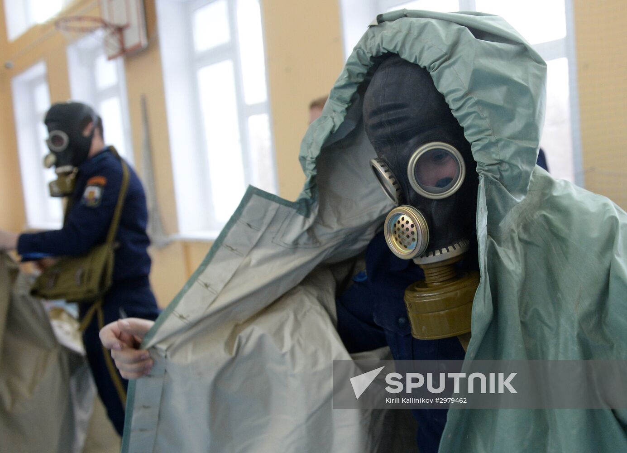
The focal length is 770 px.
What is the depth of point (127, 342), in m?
2.215
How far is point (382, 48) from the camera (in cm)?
207.4
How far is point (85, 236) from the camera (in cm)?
300.1
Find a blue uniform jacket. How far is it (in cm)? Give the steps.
Pixel: (99, 221)
Endpoints: (114, 286), (115, 156)
Apparent size = √((115 − 114)² + (286 − 156)²) = 130 px
Physical size ≈ 51.4 cm
Depth = focal length × physical size / apparent size = 770 × 51.4 / 130 = 304.4 cm
